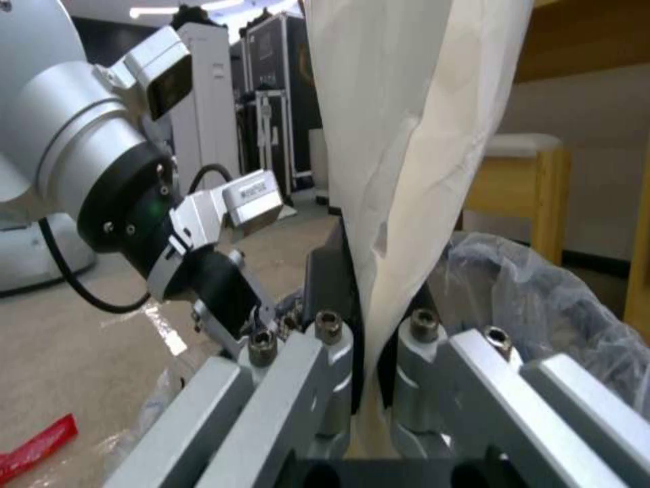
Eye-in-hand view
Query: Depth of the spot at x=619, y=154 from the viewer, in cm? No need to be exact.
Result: Its depth is about 116 cm.
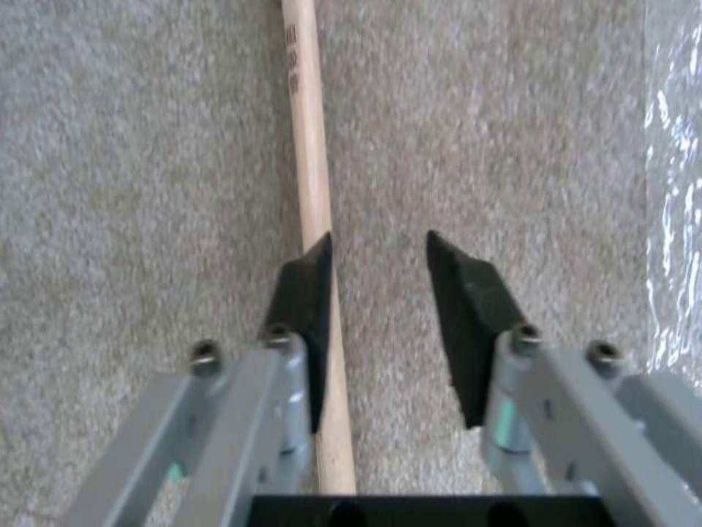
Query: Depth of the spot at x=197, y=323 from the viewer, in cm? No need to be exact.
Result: Its depth is about 16 cm.
